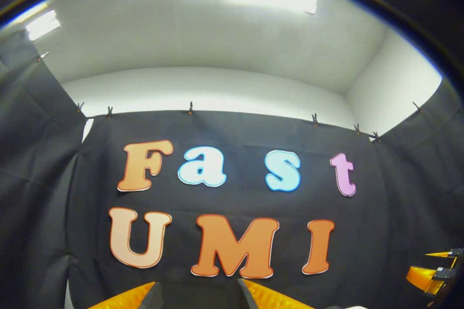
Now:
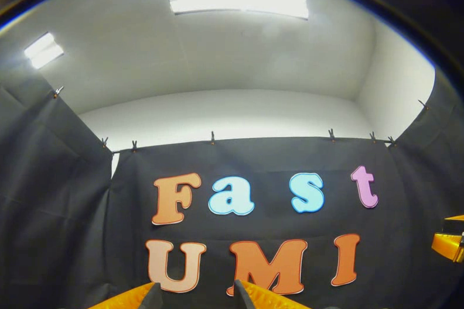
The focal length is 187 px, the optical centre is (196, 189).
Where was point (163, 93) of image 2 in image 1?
[149, 66]
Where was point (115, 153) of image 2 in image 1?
[89, 118]
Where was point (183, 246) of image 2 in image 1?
[147, 216]
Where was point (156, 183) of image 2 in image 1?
[126, 148]
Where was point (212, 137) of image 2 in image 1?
[190, 107]
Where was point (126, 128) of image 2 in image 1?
[105, 96]
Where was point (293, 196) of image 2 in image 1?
[267, 172]
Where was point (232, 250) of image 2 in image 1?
[199, 223]
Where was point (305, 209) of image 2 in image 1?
[279, 188]
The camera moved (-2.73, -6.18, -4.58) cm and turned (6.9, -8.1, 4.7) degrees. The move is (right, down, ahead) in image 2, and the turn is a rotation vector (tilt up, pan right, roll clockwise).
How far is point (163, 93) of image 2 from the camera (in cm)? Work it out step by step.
Same point in image 1: (149, 66)
Lens distortion: too large to triangulate
Depth ≈ 259.9 cm
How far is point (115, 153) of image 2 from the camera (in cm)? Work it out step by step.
Same point in image 1: (89, 118)
Lens distortion: too large to triangulate
Depth ≈ 126.6 cm
